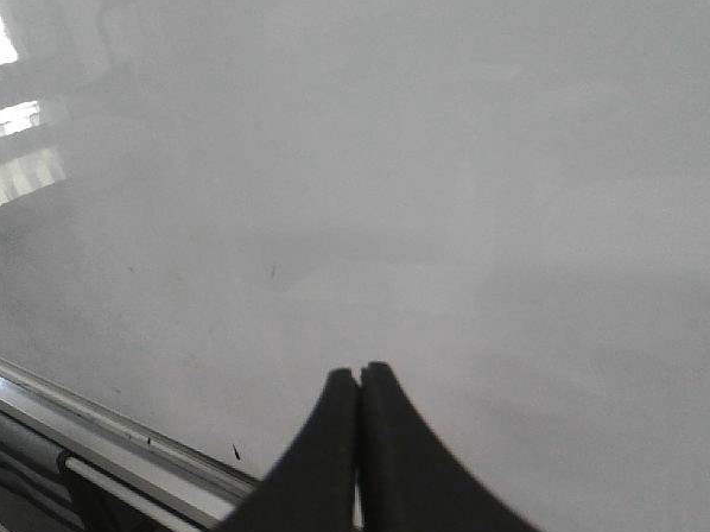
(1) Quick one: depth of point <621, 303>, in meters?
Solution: 0.165
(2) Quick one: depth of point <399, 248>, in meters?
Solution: 0.201
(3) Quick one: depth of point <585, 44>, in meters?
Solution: 0.140
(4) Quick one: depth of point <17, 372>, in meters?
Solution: 0.498
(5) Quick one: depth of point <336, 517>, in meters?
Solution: 0.067
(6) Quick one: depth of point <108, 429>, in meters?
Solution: 0.430
